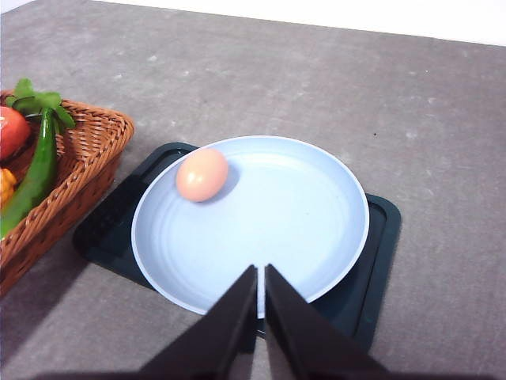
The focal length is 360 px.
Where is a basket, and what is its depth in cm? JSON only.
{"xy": [90, 136], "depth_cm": 37.6}
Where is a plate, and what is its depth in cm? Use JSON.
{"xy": [288, 210], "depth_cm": 33.0}
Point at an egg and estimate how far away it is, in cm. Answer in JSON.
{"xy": [201, 177], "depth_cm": 32.1}
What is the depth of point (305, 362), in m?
0.07
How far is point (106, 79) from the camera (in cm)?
53.3
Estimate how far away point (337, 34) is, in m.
0.61
